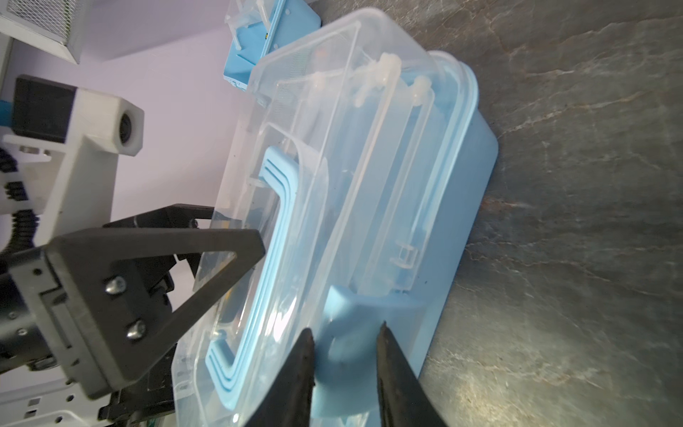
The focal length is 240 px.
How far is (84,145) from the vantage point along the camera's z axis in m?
0.121

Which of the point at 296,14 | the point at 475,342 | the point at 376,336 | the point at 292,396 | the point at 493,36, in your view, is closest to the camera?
the point at 292,396

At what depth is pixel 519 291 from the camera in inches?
5.61

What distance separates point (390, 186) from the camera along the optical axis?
107 millimetres

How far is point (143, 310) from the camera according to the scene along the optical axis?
0.107m

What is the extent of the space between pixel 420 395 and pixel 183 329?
0.368ft

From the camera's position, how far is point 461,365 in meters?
0.158

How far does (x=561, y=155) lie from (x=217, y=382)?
24.6 cm

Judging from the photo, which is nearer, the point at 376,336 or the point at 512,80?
the point at 376,336

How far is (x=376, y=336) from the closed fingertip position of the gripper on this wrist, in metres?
0.014

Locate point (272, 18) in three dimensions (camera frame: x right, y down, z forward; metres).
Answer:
(-0.105, -0.268, 0.362)

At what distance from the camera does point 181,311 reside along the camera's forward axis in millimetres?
118

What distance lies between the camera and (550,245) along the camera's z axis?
136 mm

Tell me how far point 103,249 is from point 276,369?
0.090m

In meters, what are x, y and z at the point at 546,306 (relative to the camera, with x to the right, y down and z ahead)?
(0.113, 0.051, 0.132)

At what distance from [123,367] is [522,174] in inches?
8.79

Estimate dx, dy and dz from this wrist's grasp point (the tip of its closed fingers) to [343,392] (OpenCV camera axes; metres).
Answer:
(0.000, 0.016, -0.003)

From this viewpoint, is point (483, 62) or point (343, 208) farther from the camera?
point (483, 62)

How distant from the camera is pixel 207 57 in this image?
0.594 meters

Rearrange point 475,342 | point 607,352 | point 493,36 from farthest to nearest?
point 493,36
point 475,342
point 607,352

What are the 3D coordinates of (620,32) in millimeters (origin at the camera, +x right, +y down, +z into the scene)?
(151, -89, 129)

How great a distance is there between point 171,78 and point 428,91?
689 mm

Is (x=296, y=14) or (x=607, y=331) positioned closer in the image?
(x=607, y=331)

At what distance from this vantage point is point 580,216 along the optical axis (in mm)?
129

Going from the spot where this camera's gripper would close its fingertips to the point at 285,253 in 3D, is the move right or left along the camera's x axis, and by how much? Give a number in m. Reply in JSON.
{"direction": "left", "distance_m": 0.026}

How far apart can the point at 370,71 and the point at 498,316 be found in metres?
0.151

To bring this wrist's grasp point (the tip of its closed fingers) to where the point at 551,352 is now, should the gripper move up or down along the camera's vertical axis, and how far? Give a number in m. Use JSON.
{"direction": "down", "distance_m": 0.021}
